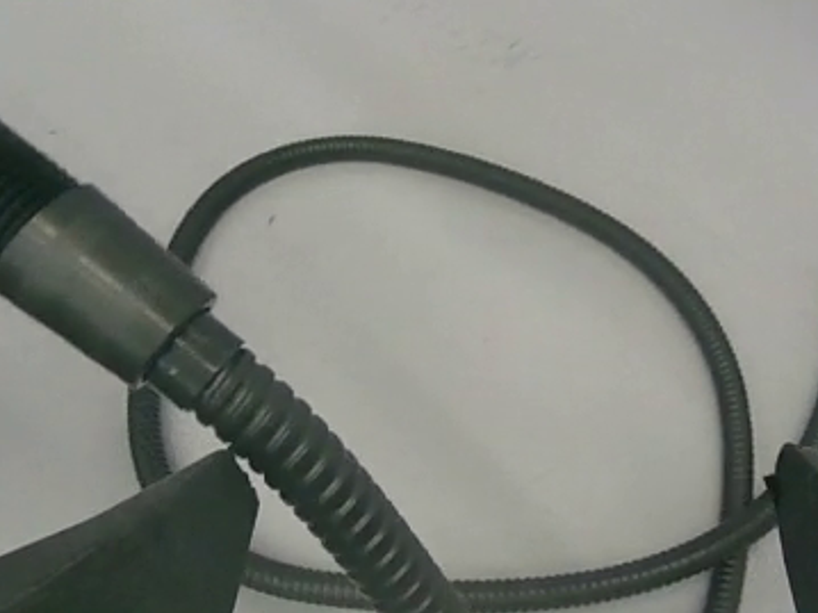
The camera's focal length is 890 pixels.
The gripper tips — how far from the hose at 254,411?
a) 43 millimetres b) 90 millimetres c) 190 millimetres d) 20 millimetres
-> a
